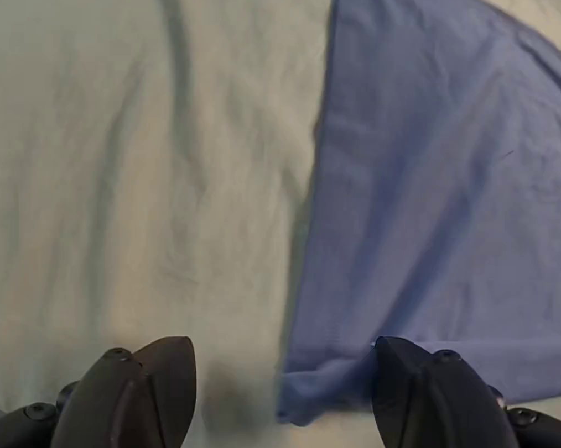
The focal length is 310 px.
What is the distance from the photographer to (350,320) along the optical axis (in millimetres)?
145

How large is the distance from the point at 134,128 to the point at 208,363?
0.135 m

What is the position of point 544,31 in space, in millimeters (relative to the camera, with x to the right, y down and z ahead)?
(448, -320, 335)

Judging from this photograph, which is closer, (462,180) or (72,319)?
(72,319)

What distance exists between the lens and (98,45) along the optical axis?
0.188 meters

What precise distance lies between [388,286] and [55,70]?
0.267 metres

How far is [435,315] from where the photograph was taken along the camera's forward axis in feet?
0.506

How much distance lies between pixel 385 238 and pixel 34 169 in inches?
8.26

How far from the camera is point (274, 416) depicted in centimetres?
12.8

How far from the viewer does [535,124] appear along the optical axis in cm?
22.3

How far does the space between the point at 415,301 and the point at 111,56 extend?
25.4 centimetres

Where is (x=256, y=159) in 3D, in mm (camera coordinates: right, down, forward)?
(-13, -35, 170)

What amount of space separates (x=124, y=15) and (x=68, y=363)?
0.254m

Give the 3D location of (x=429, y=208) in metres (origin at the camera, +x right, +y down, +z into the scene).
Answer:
(0.088, -0.008, 0.172)

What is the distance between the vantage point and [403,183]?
0.176 metres

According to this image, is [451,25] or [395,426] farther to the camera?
[451,25]

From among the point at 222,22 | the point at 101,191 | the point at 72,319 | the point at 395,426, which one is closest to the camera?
the point at 395,426

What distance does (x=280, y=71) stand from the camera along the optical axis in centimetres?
19.5

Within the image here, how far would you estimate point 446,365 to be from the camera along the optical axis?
7.9cm

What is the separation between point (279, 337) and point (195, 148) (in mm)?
109

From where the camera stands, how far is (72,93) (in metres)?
0.171

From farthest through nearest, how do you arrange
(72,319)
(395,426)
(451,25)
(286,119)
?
(451,25), (286,119), (72,319), (395,426)

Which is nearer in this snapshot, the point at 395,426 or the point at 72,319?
the point at 395,426
